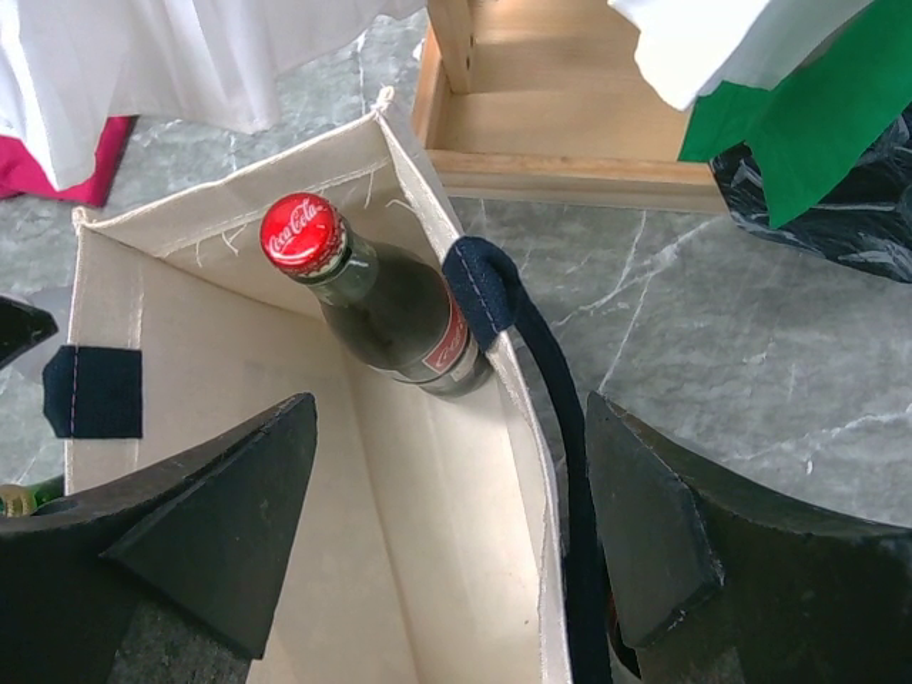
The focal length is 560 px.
In which lateral direction, left or right, does the bag located at (422, 577) sit relative to the gripper?

It's left for the bag located at (422, 577).

Is the fingertip distance to the red cap located at (302, 234) shorter than 10 centimeters?

yes

Along the gripper's pointing direction, how far is the fingertip plane from the wooden crate located at (536, 107)?

Still 38 centimeters.

Relative to the gripper, how far over to the left or right is the bottle located at (388, 305)?

About 3 centimeters left, I think.

Tell me which way, left or right, the TCP should go for the wooden crate located at (536, 107).

Right, judging by the image.

